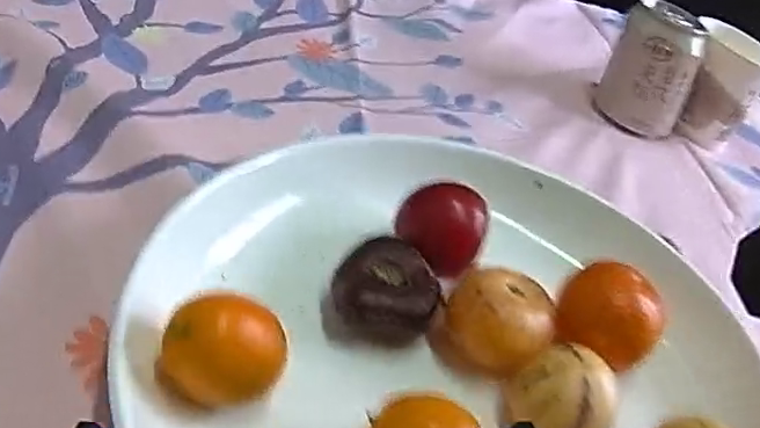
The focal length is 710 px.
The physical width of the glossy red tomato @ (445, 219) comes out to 3 centimetres.
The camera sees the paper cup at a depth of 43 centimetres.
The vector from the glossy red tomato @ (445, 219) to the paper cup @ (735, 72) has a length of 32 centimetres.
